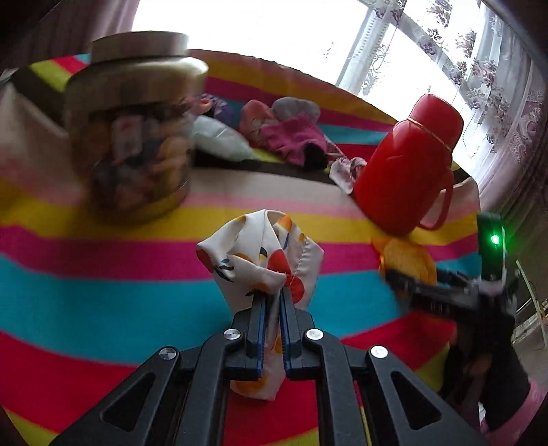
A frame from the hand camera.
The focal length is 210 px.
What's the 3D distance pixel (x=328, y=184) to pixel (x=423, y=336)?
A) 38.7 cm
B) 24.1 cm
B

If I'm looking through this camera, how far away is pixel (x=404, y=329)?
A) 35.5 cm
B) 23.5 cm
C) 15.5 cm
C

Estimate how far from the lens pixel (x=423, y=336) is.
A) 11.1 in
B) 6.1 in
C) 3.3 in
B

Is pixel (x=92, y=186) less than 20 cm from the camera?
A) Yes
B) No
A

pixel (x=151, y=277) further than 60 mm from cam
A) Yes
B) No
A

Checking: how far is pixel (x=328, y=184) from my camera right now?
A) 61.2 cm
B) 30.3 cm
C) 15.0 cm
B

